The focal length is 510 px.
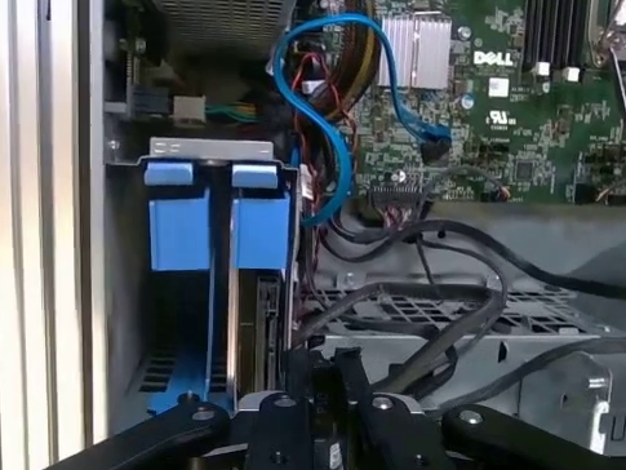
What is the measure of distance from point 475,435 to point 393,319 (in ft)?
0.633

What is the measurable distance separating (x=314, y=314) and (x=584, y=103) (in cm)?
23.0

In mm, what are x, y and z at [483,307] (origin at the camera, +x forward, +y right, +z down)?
(304, 98, 42)

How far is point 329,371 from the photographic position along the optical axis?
137mm

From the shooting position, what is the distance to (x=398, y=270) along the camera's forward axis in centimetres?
35.6

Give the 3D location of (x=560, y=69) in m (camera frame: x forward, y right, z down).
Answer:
(0.330, 0.157, -0.106)

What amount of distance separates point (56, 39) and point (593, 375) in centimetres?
34.0

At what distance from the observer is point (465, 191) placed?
0.344 metres

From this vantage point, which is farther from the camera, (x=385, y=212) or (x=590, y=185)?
(x=590, y=185)

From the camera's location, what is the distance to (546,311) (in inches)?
12.51

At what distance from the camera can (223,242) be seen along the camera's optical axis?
0.202 meters

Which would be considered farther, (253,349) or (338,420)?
(253,349)

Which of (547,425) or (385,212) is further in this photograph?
(385,212)

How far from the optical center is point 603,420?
8.64 inches

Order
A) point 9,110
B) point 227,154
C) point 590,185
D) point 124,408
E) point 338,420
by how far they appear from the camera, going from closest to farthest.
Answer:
point 338,420
point 227,154
point 124,408
point 9,110
point 590,185

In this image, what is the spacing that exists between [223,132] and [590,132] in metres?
0.251

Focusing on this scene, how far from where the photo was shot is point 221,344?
23.2cm

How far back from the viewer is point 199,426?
0.320 ft

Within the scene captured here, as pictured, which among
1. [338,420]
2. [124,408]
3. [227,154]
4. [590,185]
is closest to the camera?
[338,420]

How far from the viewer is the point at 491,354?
10.89 inches

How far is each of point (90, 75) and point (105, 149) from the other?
0.080 feet

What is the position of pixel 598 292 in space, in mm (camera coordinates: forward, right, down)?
(297, 159, 32)

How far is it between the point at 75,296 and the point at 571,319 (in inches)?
12.03
